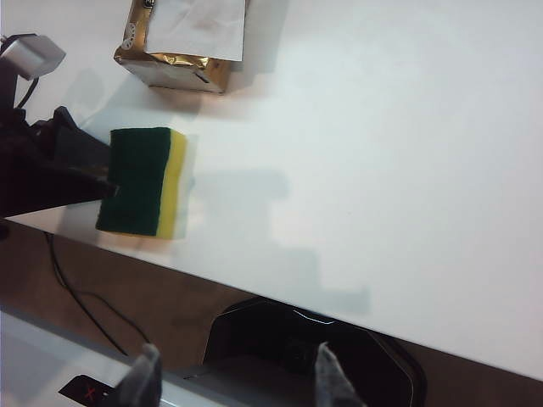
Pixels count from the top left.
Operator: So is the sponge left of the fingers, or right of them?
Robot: left
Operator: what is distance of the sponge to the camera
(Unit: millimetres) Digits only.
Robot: 368
